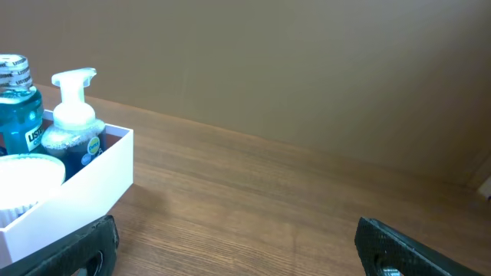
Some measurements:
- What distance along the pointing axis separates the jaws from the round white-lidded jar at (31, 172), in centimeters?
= 14.2
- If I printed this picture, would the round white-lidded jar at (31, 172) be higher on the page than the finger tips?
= yes
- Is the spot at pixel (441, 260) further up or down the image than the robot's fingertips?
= down
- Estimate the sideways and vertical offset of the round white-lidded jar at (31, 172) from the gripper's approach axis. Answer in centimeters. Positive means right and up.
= [-21.8, -6.7]
